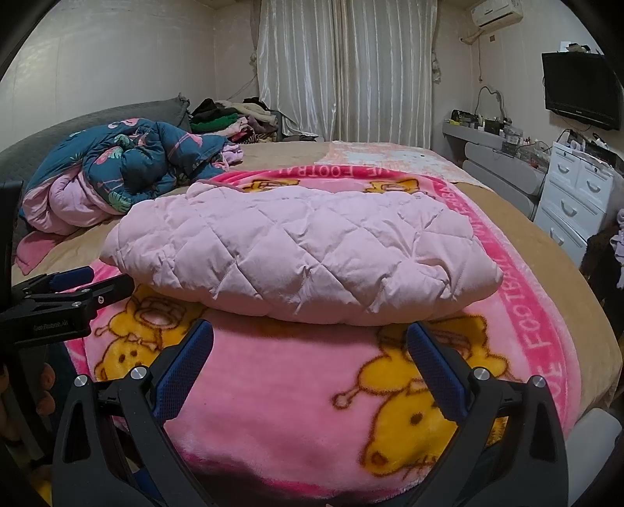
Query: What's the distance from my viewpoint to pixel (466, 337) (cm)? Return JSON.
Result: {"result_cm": 25}
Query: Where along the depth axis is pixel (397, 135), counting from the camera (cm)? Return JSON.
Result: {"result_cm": 243}
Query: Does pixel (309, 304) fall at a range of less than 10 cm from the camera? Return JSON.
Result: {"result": false}
